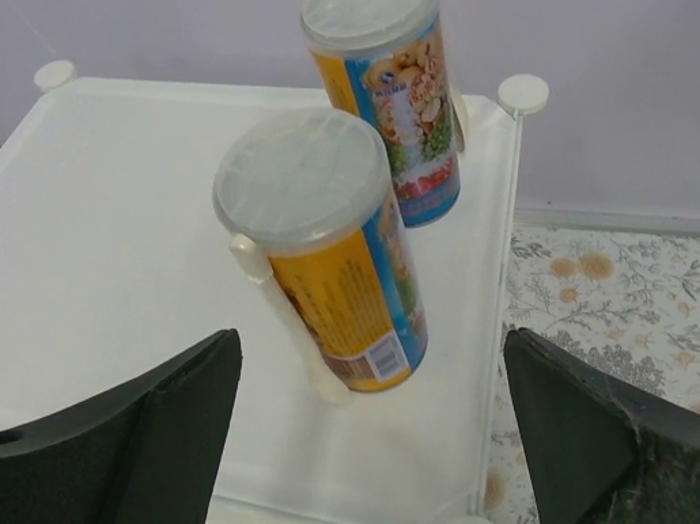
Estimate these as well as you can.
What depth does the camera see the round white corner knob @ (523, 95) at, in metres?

0.376 metres

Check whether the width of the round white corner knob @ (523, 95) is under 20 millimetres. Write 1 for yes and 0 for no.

0

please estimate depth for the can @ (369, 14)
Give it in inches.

9.2 inches

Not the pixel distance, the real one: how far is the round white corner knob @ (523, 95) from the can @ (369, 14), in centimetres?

17.9 centimetres

